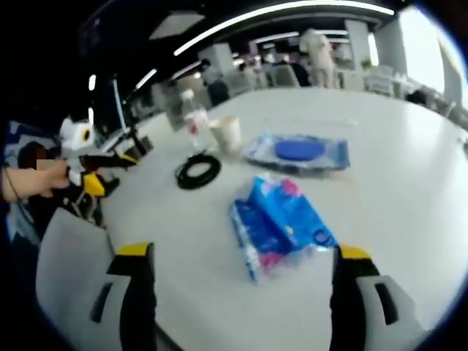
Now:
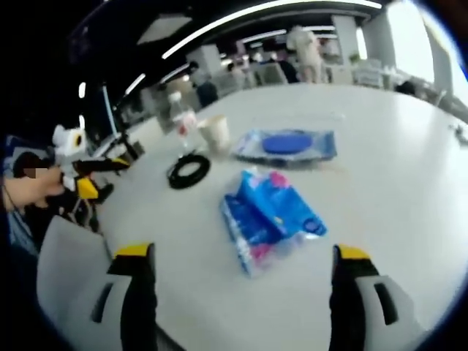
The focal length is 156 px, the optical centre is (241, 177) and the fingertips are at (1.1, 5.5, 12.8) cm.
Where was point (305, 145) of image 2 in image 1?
[318, 153]
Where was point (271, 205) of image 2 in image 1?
[283, 213]
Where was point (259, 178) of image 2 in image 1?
[271, 184]
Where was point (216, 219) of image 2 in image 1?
[224, 223]
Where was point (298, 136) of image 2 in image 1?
[311, 142]
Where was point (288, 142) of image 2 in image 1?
[301, 149]
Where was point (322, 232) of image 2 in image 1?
[331, 243]
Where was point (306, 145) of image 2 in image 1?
[318, 153]
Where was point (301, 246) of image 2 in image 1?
[310, 258]
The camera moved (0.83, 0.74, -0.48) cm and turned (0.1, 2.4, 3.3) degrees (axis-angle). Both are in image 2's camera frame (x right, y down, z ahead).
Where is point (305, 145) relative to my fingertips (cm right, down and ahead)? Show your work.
In image 1: (318, 153)
Lens distortion: small
Corrected for the turn = (318, 153) rotated by (-0.1, -2.4, -3.3) degrees = (309, 150)
Disparity in y = 150 − 145 = 5 px, too small to triangulate
Estimated depth ≈ 27.7 cm
Right of the camera ≈ 12.3 cm
Down from the camera ≈ -6.1 cm
From the fingertips = (right, down, depth) − fingertips = (12.3, -6.1, 27.7) − (1.1, 5.5, 12.8) = (11.2, -11.6, 14.9) cm
Between the fingers? no
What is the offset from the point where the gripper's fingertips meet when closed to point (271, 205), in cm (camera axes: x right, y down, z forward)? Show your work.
In image 1: (283, 213)
Lens distortion: small
Corrected for the turn = (283, 213) rotated by (-0.1, -2.4, -3.3) degrees = (278, 211)
Disparity in x = 278 − 271 = 7 px, too small to triangulate
Estimated depth ≈ 20.1 cm
Right of the camera ≈ 4.0 cm
Down from the camera ≈ 3.7 cm
From the fingertips = (right, down, depth) − fingertips = (4.0, 3.7, 20.1) − (1.1, 5.5, 12.8) = (2.9, -1.8, 7.3) cm
Between the fingers? no
